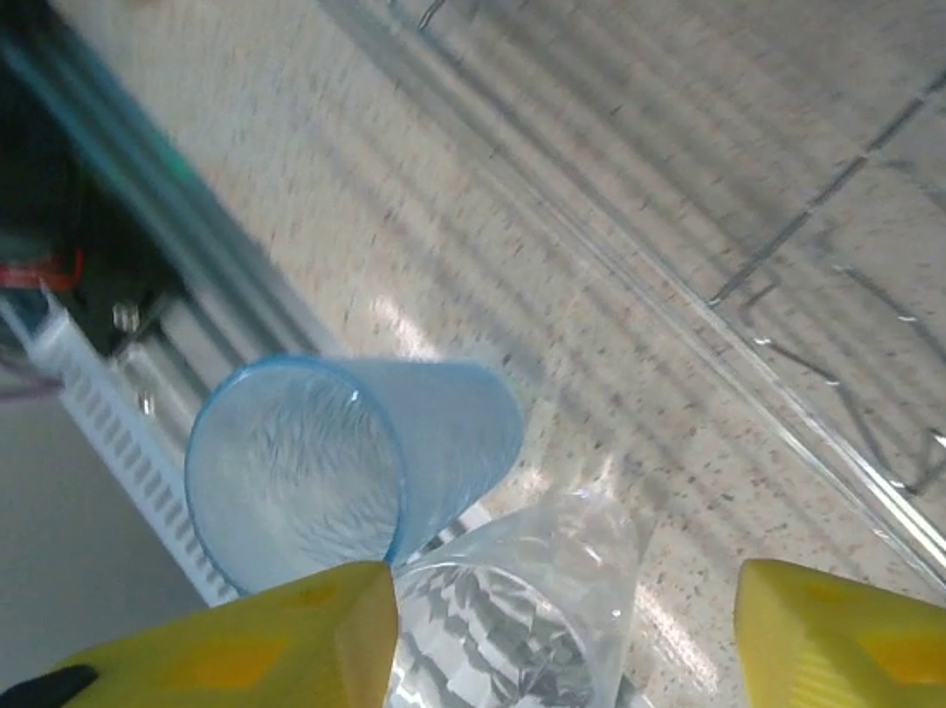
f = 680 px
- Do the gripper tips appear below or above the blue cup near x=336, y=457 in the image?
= Below.
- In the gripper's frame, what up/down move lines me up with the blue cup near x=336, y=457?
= Down by 4.0 inches.
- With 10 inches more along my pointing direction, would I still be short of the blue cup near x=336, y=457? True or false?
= False.
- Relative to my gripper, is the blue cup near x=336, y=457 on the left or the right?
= left
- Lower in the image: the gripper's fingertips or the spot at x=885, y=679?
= The spot at x=885, y=679.
